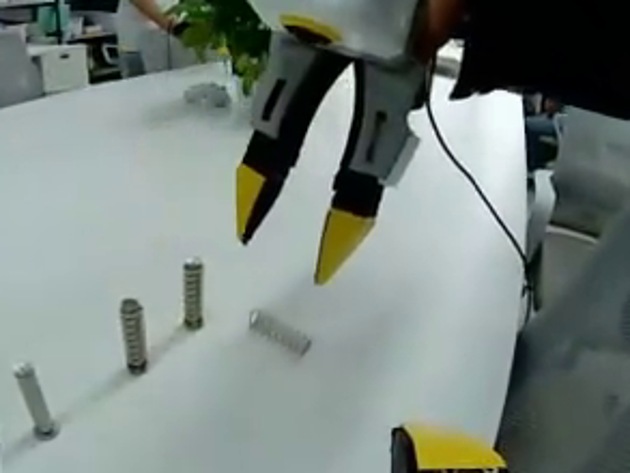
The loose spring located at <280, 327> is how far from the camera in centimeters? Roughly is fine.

Around 34cm.

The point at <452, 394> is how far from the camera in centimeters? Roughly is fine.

31cm.

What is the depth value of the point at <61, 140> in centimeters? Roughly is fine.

The point at <61, 140> sits about 73cm away.

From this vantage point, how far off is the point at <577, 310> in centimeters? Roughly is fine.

The depth is 33cm.

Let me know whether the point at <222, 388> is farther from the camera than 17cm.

Yes.

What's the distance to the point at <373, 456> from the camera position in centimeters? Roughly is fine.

Roughly 26cm from the viewpoint.

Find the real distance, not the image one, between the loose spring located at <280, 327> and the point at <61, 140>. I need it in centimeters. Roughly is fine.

Roughly 63cm in a straight line.

